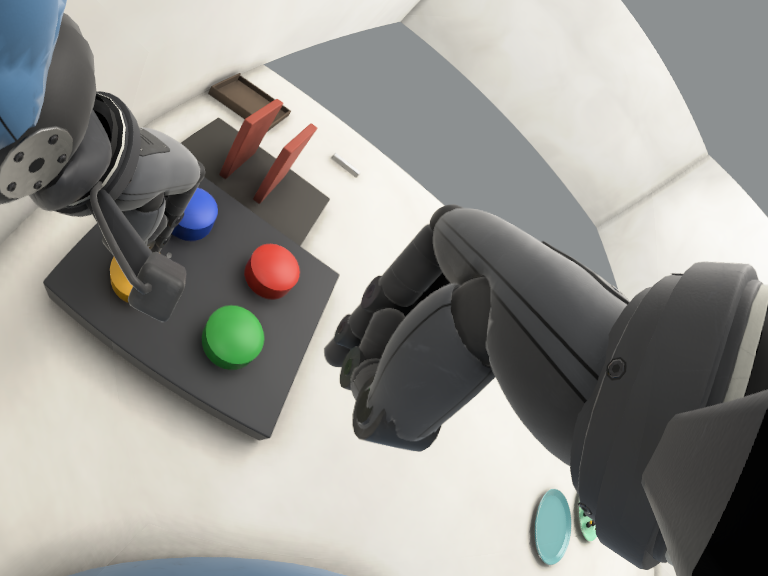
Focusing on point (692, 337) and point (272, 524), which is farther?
point (272, 524)

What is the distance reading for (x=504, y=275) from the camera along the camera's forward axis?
0.081 m

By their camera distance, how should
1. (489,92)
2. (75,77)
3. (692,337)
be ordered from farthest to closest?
(489,92)
(75,77)
(692,337)

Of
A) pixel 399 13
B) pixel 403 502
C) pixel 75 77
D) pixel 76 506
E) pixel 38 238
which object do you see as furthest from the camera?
pixel 399 13

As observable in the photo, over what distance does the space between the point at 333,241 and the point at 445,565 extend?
0.486 metres

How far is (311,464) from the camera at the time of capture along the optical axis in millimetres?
332

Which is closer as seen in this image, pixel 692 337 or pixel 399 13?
pixel 692 337

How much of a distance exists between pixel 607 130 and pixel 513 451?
85.29 inches

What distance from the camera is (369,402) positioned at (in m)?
0.106

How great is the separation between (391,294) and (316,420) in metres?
0.268

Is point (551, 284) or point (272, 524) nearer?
point (551, 284)

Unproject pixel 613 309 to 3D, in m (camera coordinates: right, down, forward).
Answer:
(0.048, 0.004, 0.062)

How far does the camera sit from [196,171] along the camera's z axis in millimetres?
219

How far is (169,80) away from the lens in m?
0.345

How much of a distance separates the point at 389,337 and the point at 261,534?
0.911 ft

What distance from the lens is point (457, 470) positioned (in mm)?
448

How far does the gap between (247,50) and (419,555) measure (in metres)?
0.819

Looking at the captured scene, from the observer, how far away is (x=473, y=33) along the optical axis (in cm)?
159.9

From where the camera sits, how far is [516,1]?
4.548ft

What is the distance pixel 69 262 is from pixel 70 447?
0.166 metres

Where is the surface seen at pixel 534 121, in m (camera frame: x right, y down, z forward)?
(0.954, -1.056, 1.896)

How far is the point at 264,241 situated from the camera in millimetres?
383

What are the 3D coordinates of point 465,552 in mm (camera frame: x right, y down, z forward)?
(115, 373, 384)
